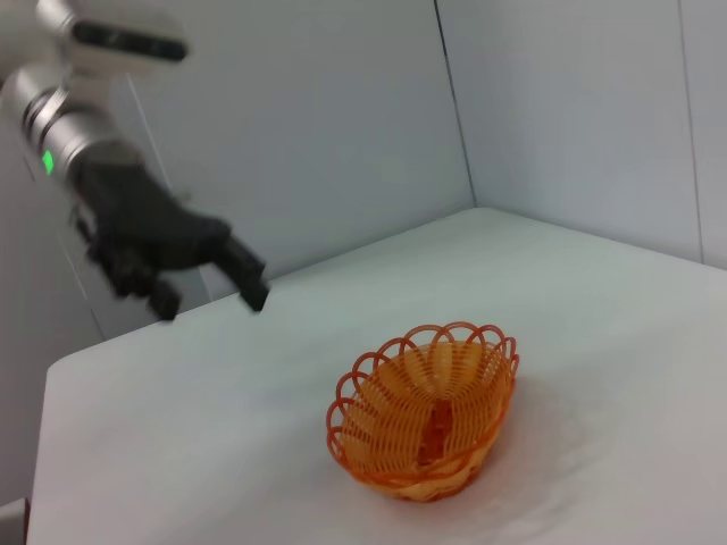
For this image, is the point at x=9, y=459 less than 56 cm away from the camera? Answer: No
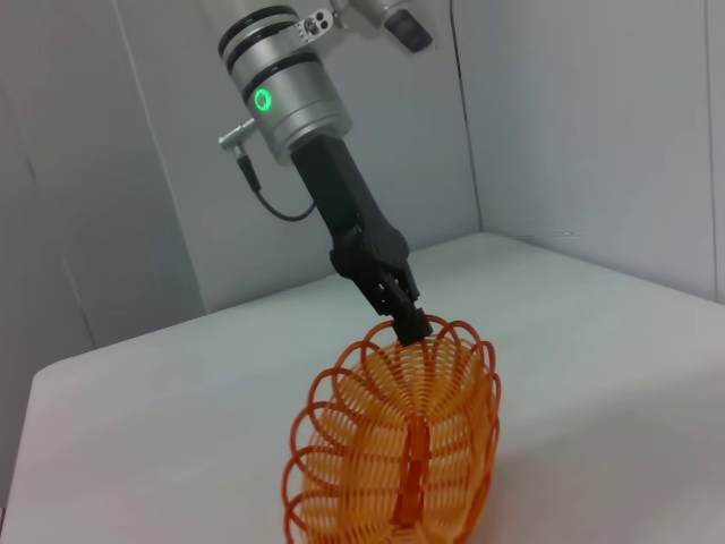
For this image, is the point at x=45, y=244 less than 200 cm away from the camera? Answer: Yes
